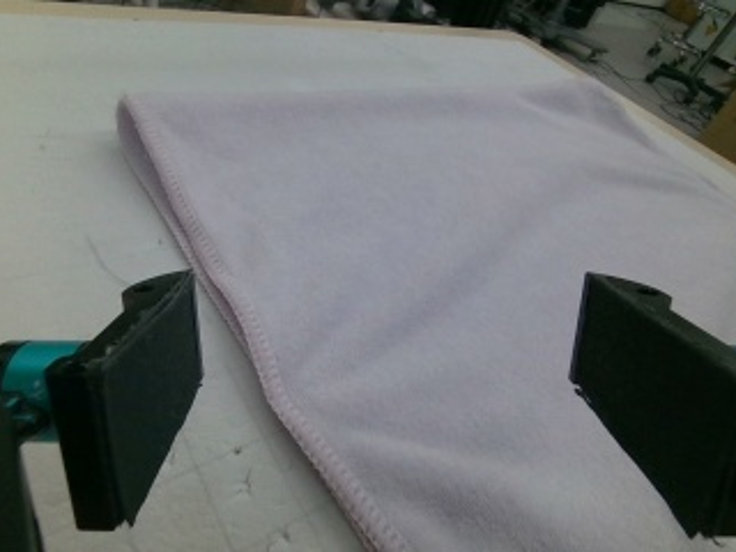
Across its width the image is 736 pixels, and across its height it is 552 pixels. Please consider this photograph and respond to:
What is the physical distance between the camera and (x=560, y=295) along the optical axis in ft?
0.76

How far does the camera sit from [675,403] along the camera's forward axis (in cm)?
7.5

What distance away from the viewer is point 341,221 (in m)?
0.22

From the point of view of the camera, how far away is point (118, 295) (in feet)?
0.52

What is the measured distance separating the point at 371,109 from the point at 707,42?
4.38m

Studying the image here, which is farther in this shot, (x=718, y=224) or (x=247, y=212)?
(x=718, y=224)

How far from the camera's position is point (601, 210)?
0.30 m

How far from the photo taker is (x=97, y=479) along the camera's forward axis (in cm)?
6.2

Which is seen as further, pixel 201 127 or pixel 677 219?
pixel 677 219

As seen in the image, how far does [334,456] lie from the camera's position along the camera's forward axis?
0.14 metres

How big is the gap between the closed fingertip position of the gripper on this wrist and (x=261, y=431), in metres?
0.06

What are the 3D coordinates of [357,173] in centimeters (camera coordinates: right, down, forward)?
(-0.6, -5.2, 25.4)

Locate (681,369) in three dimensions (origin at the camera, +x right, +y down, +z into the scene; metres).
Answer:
(0.045, 0.013, 0.074)

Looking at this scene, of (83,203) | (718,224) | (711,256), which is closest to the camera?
(83,203)

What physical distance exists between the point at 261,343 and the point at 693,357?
119mm

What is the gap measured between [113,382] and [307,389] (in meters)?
0.10

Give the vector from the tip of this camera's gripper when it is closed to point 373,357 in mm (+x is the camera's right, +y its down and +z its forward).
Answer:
(-1, 21, 59)

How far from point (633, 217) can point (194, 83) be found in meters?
0.27

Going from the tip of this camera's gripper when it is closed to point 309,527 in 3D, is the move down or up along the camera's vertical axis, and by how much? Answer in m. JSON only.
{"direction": "down", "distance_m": 0.057}

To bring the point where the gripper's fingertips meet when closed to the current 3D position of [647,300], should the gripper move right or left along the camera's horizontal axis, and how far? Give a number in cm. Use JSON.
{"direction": "right", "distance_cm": 4.5}

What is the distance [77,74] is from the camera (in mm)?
243

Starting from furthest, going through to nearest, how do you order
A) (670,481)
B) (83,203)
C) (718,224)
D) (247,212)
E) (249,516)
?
(718,224), (247,212), (83,203), (249,516), (670,481)

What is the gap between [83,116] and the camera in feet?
0.72

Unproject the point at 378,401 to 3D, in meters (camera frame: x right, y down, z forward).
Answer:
(0.003, 0.040, 0.161)

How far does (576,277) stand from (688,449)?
18.5cm

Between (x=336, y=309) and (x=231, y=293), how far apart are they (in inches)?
1.52

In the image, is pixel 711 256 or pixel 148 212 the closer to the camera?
pixel 148 212
